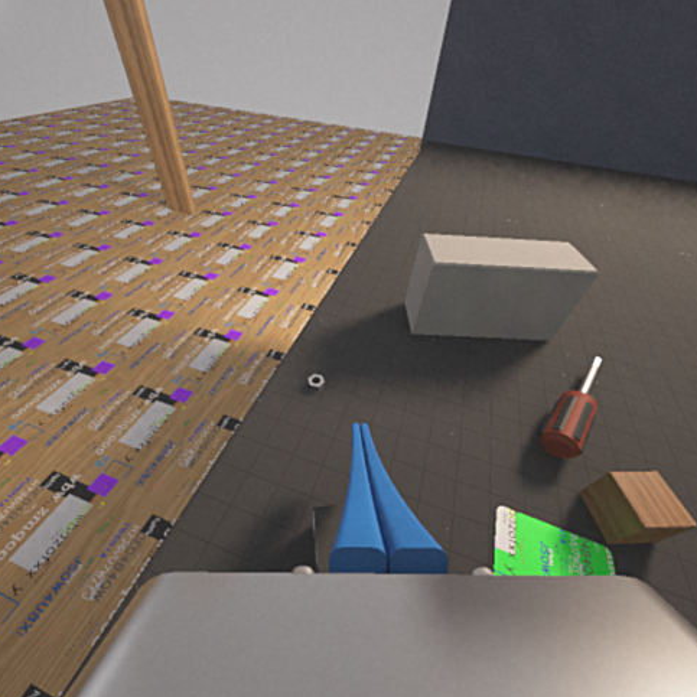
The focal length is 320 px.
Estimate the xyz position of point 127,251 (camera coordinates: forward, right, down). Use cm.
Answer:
(165.5, -114.8, -49.7)

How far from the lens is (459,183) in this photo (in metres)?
0.539

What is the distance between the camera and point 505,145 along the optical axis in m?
0.697

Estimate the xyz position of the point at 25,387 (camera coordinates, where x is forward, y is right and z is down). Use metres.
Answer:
(1.027, -1.066, 0.131)

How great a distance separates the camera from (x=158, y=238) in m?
1.772

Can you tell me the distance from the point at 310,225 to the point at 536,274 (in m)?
1.970

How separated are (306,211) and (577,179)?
1.824 metres

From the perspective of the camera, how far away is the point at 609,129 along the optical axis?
636 mm

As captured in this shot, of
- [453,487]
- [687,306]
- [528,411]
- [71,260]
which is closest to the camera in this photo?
[453,487]

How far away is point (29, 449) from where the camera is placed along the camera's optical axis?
0.884 m

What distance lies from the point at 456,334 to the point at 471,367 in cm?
3.3

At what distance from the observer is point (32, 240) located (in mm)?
1661

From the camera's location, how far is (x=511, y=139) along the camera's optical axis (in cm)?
68.8

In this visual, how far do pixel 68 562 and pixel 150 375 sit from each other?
560mm

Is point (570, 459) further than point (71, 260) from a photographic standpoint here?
No

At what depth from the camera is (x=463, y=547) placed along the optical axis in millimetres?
157
